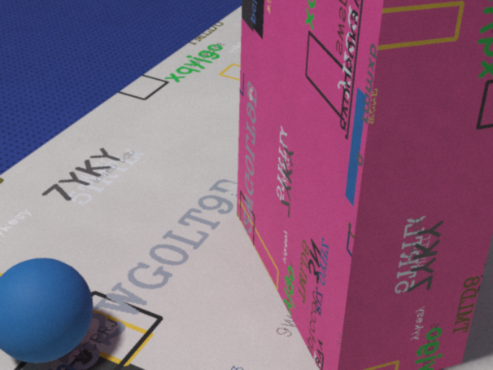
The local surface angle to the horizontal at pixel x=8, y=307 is 50°.
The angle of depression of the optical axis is 35°.
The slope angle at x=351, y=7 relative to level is 90°.
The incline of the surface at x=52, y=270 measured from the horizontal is 21°.
